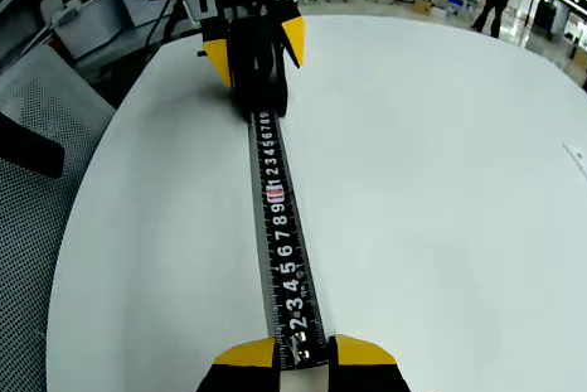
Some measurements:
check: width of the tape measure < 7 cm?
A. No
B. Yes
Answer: B.
